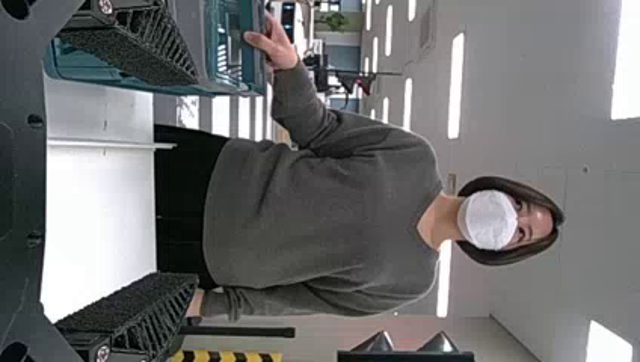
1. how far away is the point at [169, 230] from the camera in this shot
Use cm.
71.1 centimeters
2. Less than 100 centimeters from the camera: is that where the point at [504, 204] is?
yes
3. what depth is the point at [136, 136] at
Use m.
0.588 meters
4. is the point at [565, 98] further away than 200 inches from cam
no
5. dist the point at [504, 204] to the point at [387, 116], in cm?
781.4 centimeters
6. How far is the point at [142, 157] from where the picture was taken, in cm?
59.1 centimeters
